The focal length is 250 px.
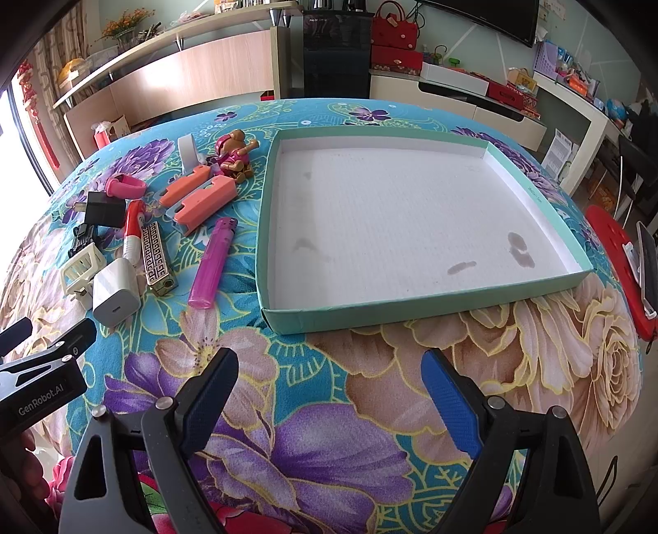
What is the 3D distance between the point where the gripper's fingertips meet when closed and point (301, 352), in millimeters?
22

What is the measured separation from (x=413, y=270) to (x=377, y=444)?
0.119 m

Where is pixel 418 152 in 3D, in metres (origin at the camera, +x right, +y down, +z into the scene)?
(0.115, -0.166, 0.276)

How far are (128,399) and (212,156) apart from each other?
302mm

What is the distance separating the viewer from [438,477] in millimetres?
100

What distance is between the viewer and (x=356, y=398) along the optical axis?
128 mm

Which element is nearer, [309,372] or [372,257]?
[309,372]

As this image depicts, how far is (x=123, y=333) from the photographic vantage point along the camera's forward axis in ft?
0.471

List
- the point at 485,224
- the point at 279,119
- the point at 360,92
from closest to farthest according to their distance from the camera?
the point at 485,224 → the point at 279,119 → the point at 360,92

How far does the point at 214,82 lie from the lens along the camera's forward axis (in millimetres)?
1012

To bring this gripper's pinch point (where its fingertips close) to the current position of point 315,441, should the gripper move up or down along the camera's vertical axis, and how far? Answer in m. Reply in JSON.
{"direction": "down", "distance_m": 0.048}

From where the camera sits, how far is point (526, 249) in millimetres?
187

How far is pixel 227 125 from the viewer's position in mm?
327

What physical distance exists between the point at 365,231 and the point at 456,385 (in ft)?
0.467

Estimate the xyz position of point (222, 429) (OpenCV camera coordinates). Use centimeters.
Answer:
(-5.9, 8.3, 11.6)

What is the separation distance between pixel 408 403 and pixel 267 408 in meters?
0.079

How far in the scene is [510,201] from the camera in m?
0.231

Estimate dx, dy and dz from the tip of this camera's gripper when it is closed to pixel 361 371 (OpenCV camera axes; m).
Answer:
(0.018, 0.014, 0.008)

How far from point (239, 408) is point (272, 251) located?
0.109m

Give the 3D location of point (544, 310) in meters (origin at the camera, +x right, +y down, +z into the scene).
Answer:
(0.180, 0.023, 0.152)

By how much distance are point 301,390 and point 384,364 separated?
50 millimetres

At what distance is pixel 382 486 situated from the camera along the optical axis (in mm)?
100

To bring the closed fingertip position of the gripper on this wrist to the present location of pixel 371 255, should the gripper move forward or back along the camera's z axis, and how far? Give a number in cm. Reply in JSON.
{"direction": "forward", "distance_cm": 5.3}

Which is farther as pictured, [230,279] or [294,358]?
[230,279]

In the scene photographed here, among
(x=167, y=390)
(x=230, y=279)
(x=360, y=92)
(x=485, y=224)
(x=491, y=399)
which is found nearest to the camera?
(x=491, y=399)

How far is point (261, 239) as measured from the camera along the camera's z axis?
0.160 meters
